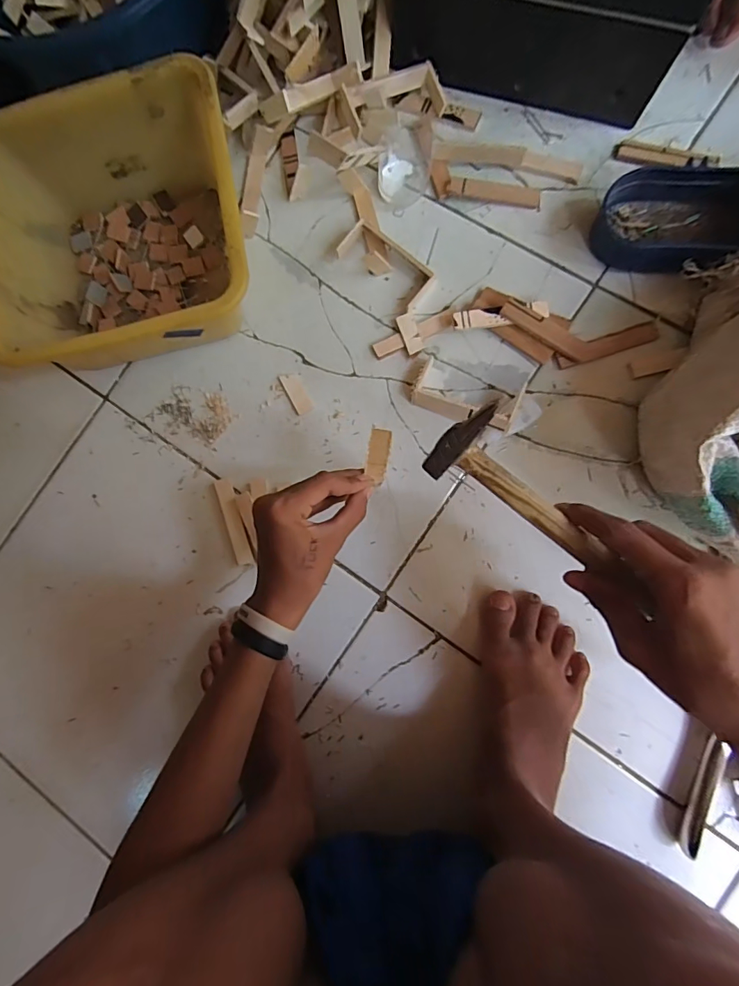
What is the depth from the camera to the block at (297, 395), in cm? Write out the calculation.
Opposite edges: (282, 374), (304, 415)
Physical size parallel to the image plane ≈ 5.2 cm
Apparent size = √((304 − 282)² + (415 − 374)²) = 47 px
Focal length ≈ 470 px
Depth = focal length × physical size / apparent size = 470 × 5.2 / 47 = 52.0 cm
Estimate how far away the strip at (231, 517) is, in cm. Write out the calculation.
Opposite edges: (222, 479), (247, 566)
Physical size parallel to the image plane ≈ 10.1 cm
Apparent size = √((247 − 222)² + (566 − 479)²) = 91 px
Depth = focal length × physical size / apparent size = 470 × 10.1 / 91 = 52.2 cm
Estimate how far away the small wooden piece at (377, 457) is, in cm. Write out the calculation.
Opposite edges: (385, 429), (374, 486)
Physical size parallel to the image plane ≈ 5.0 cm
Apparent size = √((385 − 374)² + (486 − 429)²) = 58 px
Depth = focal length × physical size / apparent size = 470 × 5.0 / 58 = 40.5 cm
